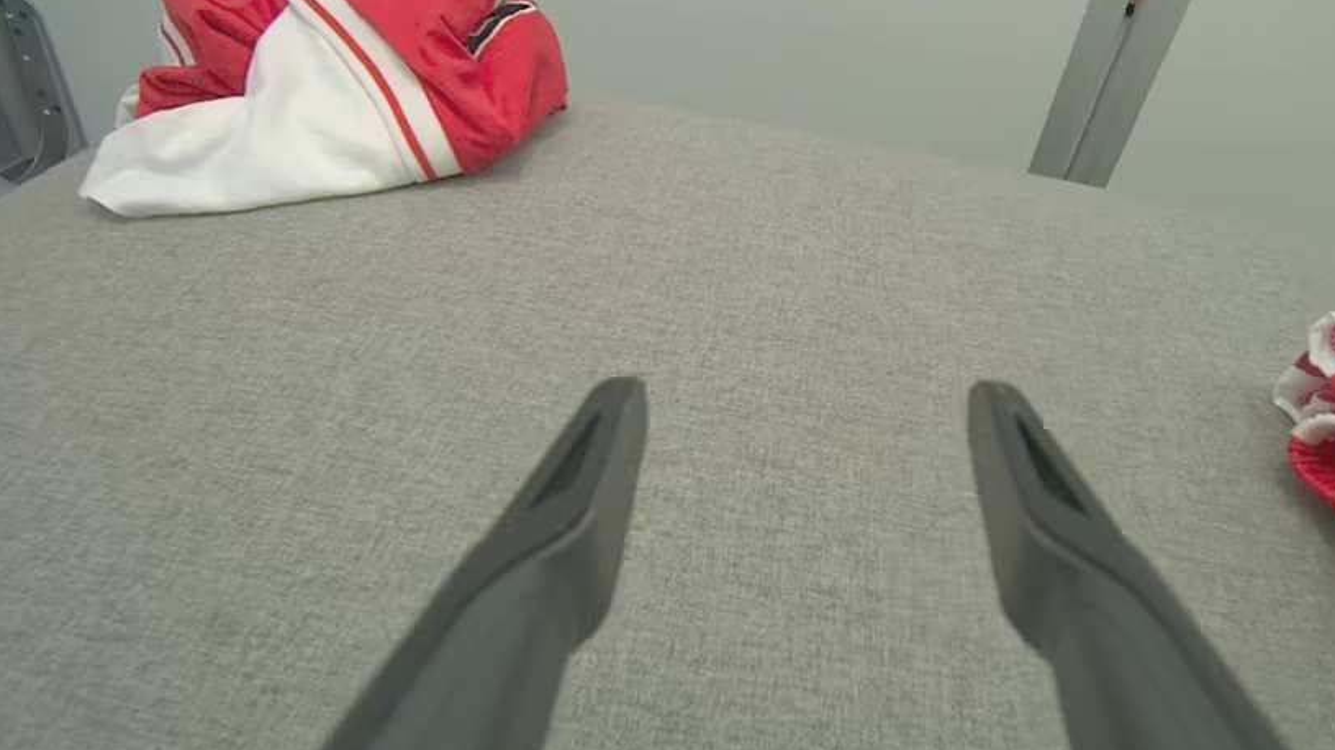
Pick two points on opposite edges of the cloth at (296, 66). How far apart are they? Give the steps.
True size ≈ 17.2 cm
Edges: (137, 85), (553, 36)
Apparent size = √((553 - 137)² + (85 - 36)²) = 419 px
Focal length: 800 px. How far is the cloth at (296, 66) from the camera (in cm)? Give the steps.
Distance = focal length × true size / apparent size = 800 × 17.2 / 419 = 32.8 cm
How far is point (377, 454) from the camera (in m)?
0.21
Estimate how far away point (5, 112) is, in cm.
75.6
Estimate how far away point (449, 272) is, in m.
0.27
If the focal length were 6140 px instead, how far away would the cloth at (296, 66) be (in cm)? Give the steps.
Distance = focal length × true size / apparent size = 6140 × 17.2 / 419 = 252.0 cm
